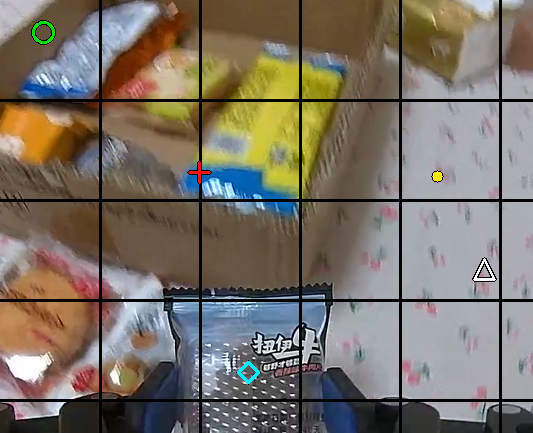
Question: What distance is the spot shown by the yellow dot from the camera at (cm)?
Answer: approximately 34.5 cm

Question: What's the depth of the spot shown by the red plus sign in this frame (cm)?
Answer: approximately 29.0 cm

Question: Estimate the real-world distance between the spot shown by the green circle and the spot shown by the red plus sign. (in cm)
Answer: approximately 19.8 cm

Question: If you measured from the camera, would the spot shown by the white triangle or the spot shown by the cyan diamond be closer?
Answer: the spot shown by the cyan diamond

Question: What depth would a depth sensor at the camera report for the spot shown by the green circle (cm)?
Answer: approximately 35.9 cm

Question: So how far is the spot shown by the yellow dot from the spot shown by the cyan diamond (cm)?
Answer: approximately 25.3 cm

